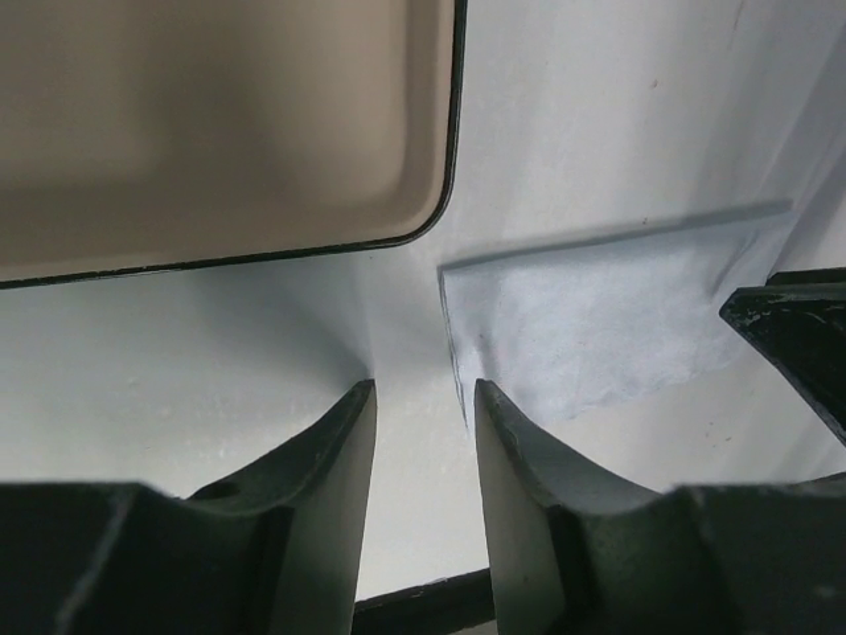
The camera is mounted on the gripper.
Estimate the left/right move needed to align the gripper with the grey-blue cloth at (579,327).
Looks like 5 cm right.

If I'm looking through this camera, how far away is the grey-blue cloth?
The grey-blue cloth sits about 17 cm away.

